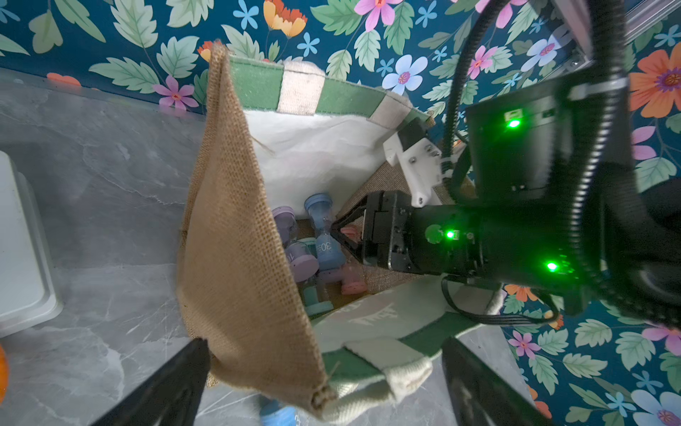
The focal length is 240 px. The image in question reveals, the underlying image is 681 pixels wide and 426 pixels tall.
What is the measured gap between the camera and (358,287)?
1.219 ft

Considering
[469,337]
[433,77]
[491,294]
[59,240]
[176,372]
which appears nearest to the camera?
[176,372]

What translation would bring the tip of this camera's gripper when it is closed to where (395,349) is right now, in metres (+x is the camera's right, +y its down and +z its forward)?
(0.039, 0.023, 0.044)

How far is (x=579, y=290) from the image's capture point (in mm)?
124

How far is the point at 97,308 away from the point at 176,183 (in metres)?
0.158

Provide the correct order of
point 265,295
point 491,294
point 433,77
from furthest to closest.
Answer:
1. point 433,77
2. point 491,294
3. point 265,295

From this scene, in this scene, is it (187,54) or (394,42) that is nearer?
(187,54)

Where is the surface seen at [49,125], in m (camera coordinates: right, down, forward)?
(-0.331, -0.098, 0.280)

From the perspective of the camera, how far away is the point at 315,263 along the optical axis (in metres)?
0.324

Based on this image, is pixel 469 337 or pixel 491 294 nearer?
pixel 491 294

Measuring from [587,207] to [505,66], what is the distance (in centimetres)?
53.9

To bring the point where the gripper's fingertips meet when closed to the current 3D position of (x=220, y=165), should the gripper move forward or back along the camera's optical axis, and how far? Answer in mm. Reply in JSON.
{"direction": "forward", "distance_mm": 38}

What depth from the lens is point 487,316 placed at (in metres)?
0.181

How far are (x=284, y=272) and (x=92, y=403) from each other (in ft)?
0.853

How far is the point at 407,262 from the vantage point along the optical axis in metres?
0.201

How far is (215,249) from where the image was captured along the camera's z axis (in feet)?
0.475

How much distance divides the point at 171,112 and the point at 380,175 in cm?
33.8

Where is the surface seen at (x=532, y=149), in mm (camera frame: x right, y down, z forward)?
(109, -32, 127)

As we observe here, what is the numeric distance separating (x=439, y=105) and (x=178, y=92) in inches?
20.77

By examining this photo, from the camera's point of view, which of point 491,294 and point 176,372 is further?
point 491,294

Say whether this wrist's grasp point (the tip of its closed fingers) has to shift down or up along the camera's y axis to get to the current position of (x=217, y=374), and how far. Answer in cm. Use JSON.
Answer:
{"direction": "down", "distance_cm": 5.8}

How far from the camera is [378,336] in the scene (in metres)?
0.158

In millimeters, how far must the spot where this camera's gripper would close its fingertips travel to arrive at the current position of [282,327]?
22

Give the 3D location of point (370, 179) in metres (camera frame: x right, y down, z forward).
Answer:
(0.062, -0.050, 0.361)

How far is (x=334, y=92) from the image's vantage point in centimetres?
20.2

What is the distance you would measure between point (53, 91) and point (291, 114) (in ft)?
1.122

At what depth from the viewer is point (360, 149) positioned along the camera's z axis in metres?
0.295
